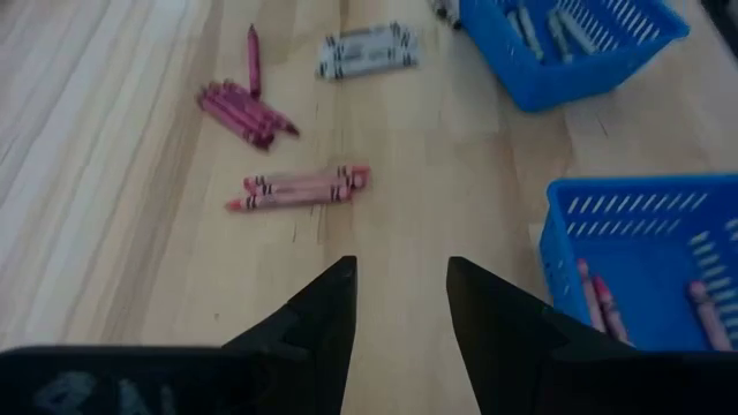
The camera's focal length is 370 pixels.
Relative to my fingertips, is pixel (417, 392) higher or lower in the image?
lower
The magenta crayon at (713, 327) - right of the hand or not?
yes
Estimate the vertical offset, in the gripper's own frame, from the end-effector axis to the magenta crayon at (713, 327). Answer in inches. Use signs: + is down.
3.1
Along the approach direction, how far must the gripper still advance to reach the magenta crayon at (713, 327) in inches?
3.0
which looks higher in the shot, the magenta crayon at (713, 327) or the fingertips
the fingertips
